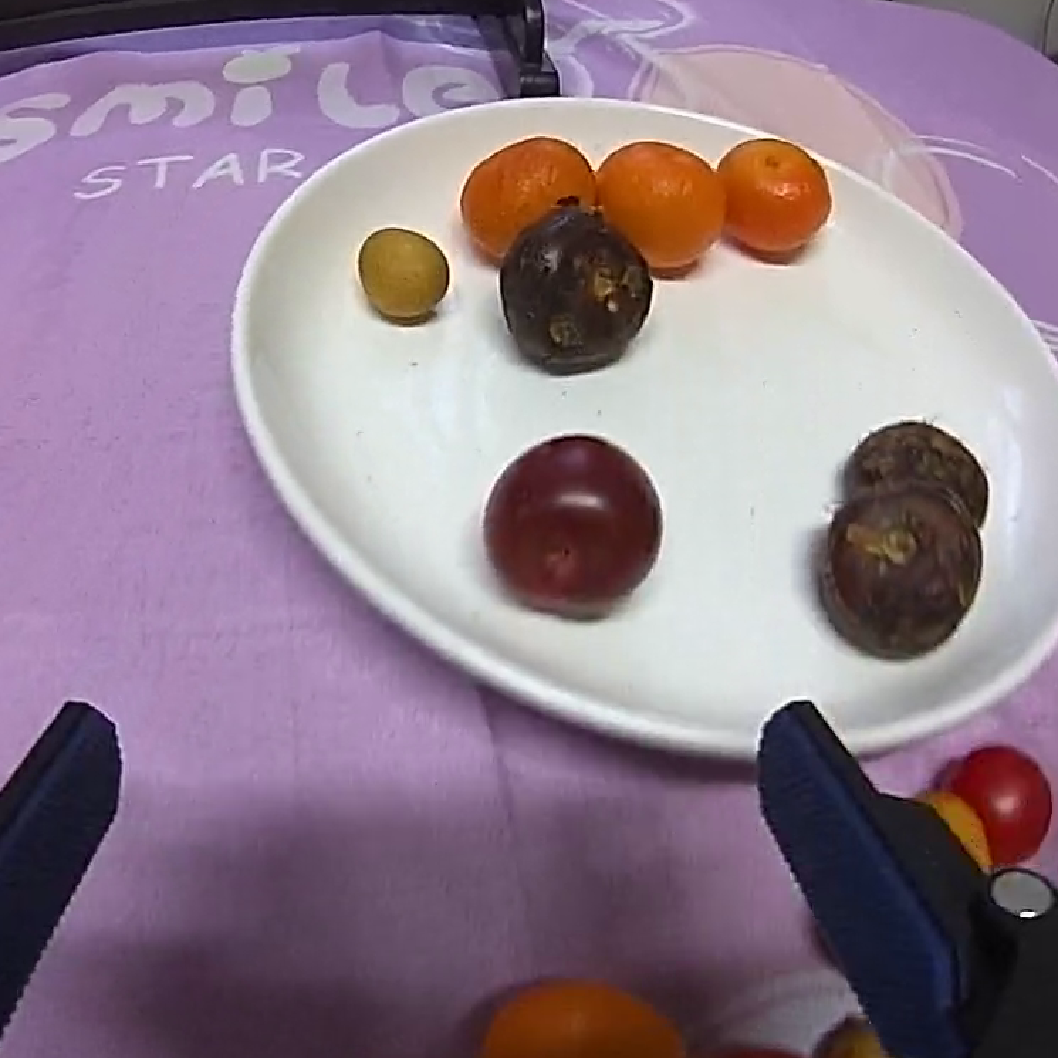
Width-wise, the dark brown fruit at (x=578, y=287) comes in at 4.4 cm.
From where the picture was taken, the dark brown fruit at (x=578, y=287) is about 23.4 cm away.
